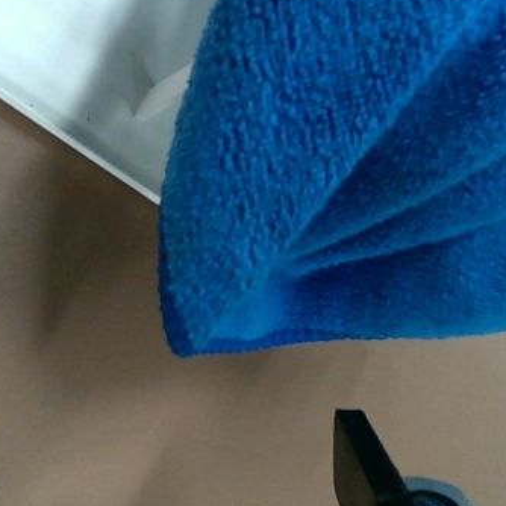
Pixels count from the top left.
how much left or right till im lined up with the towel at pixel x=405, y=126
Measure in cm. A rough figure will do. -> right: 5
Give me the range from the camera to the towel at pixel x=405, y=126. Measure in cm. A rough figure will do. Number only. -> 11
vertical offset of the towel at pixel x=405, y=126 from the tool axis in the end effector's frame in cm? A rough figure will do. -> up: 8
